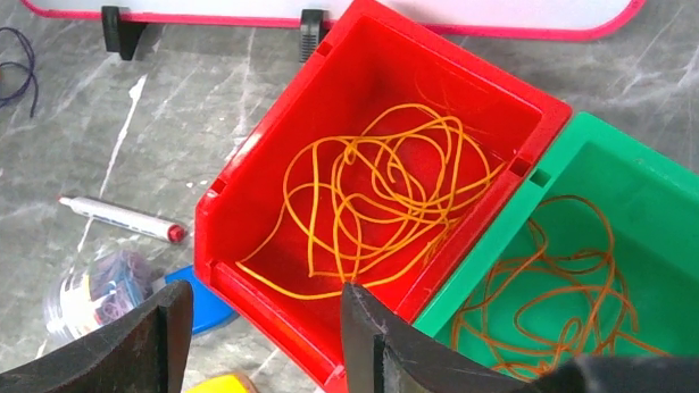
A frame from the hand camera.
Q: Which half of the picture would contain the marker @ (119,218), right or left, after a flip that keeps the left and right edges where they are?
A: left
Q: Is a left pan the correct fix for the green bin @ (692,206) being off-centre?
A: no
